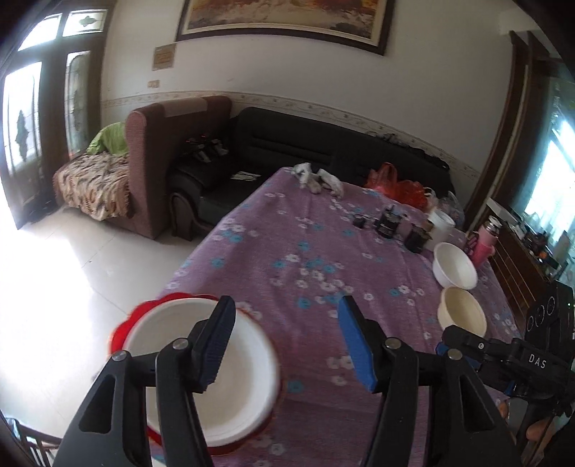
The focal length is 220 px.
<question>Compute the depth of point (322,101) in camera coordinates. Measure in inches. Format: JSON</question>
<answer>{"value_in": 59.5}</answer>
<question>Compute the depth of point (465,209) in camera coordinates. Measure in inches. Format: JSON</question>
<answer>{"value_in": 57.5}</answer>
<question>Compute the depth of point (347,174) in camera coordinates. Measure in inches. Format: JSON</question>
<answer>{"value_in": 58.0}</answer>
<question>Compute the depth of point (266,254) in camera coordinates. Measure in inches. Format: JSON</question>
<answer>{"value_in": 16.8}</answer>
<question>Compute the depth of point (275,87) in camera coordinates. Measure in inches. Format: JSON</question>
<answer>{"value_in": 59.6}</answer>
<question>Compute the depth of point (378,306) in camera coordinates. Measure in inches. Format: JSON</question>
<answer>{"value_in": 14.6}</answer>
